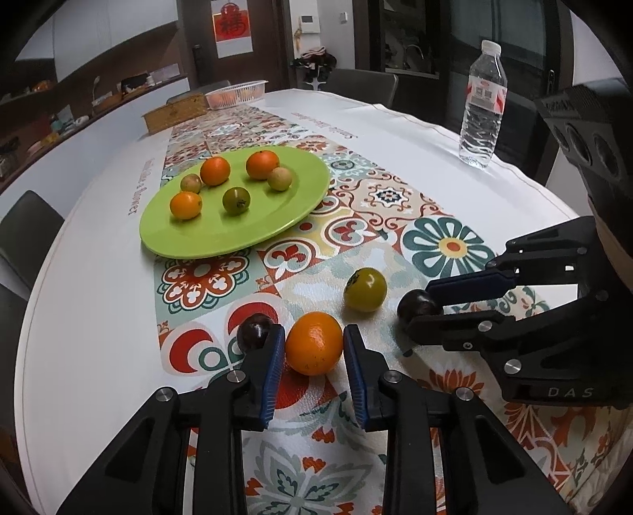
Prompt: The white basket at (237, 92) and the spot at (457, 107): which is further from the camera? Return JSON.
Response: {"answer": "spot at (457, 107)"}

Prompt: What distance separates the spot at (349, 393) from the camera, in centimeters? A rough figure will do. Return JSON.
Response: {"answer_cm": 12}

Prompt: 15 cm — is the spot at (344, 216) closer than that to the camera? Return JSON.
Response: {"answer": false}

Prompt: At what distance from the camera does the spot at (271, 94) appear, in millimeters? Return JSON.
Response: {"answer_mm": 879}

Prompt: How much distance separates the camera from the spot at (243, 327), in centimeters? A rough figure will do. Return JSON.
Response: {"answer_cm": 13}

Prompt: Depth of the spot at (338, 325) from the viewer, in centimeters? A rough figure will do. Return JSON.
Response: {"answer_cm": 13}

